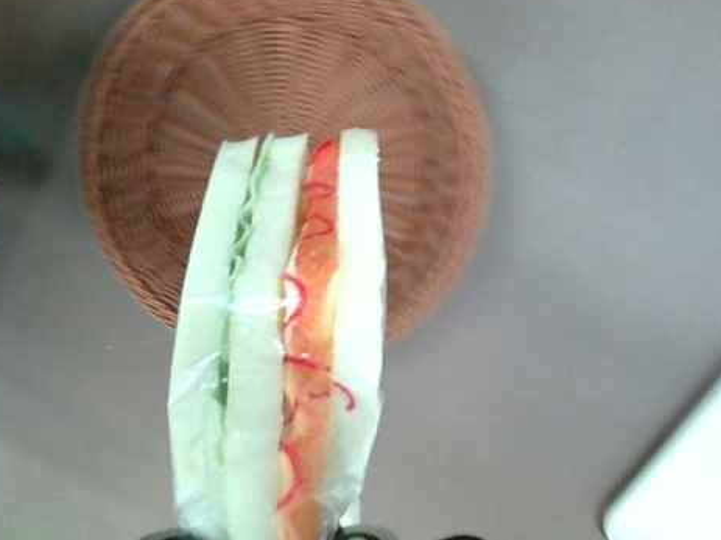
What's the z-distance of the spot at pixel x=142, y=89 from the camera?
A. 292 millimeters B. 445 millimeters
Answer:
B
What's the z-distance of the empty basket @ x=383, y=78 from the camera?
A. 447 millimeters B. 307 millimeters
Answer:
A
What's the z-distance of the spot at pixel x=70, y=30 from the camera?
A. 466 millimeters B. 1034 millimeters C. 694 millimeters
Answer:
A
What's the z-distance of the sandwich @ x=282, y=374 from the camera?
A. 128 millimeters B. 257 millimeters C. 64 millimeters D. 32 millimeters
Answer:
A
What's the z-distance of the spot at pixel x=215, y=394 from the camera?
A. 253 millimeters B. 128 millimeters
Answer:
B
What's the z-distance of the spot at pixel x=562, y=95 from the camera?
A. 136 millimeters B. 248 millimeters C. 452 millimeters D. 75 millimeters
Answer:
C
